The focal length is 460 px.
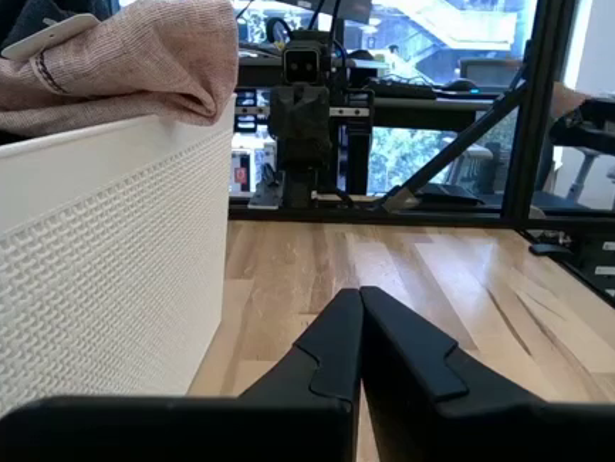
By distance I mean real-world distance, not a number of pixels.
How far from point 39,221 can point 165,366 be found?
0.188 meters

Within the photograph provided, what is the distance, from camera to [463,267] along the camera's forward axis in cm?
61.9

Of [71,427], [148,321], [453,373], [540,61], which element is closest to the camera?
[71,427]

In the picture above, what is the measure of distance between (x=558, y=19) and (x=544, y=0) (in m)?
0.036

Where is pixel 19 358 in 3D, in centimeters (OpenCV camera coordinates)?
(-9.1, 4.0, 14.3)

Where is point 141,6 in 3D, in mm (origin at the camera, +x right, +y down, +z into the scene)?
(-63, -85, 173)

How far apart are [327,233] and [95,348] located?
0.553 meters

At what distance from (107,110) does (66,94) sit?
0.018m

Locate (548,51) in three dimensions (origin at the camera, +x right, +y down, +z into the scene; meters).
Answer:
(0.376, -0.279, 0.711)

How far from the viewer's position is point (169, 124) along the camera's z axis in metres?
0.236

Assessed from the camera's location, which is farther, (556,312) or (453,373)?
(556,312)

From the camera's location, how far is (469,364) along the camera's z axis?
0.066 m

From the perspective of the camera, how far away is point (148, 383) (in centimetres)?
27.7

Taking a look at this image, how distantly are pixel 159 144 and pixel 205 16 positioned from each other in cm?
7.1

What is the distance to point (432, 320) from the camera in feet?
1.590

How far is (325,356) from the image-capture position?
0.069 meters

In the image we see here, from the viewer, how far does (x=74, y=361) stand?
0.181 meters

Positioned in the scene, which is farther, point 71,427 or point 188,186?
point 188,186

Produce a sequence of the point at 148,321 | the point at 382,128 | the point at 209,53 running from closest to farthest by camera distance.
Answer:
1. the point at 209,53
2. the point at 148,321
3. the point at 382,128

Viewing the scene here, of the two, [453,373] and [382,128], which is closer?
[453,373]

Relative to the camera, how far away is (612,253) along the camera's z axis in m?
0.773

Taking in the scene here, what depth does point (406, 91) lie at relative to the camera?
1.079m

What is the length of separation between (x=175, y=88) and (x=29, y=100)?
0.058 metres
